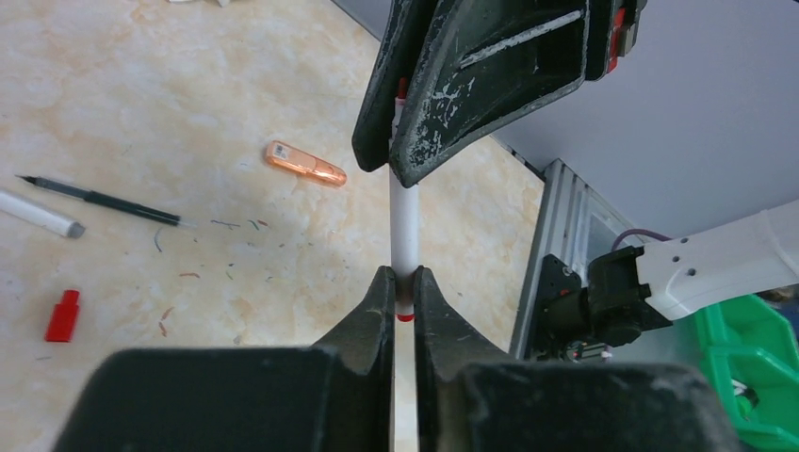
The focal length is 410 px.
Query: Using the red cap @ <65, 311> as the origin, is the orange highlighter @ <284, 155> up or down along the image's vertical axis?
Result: up
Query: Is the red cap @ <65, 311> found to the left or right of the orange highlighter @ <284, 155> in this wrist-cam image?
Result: left
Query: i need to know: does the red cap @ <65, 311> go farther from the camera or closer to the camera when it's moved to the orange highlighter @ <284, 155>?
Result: farther
